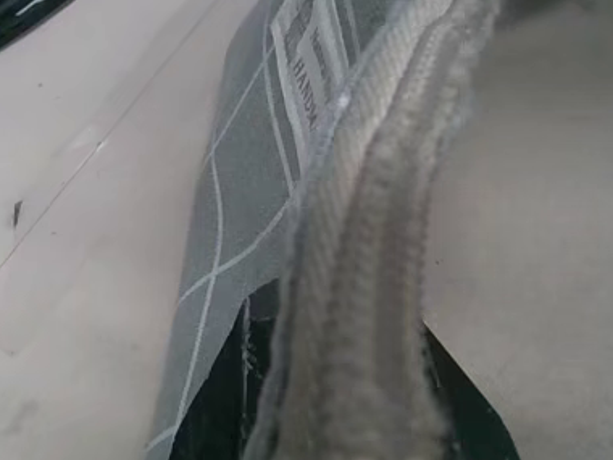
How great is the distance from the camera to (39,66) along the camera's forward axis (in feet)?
1.039

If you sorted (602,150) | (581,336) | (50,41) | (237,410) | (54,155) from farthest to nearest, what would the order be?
(50,41), (54,155), (602,150), (581,336), (237,410)

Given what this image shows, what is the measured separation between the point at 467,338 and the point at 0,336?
0.473 ft

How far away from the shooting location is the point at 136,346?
0.557ft

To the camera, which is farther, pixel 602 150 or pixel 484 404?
pixel 602 150

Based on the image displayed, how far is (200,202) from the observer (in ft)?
0.632

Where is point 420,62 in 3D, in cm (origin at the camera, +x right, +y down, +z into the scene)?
(1.2, -1.8, 7.1)

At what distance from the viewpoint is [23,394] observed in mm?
174

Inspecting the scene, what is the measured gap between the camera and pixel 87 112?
26.7 cm

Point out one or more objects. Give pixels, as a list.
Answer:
- small white label [305,25]

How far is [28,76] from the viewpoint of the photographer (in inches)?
12.39

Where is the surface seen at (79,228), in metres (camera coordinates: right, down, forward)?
(-0.079, -0.001, 0.217)

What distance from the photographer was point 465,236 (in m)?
0.154

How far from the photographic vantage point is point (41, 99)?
29.3 cm

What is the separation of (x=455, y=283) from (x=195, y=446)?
0.302 feet

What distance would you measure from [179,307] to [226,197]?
1.30 inches

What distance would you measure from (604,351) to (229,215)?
0.307 feet

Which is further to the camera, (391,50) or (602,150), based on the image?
(602,150)
